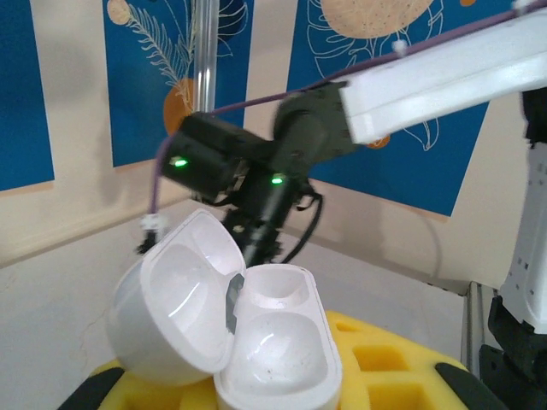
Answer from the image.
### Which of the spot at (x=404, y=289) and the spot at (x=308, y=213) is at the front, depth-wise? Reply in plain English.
Looks like the spot at (x=404, y=289).

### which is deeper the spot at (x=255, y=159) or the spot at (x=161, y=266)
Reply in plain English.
The spot at (x=255, y=159) is deeper.

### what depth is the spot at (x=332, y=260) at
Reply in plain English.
I'd say 72.4 centimetres.

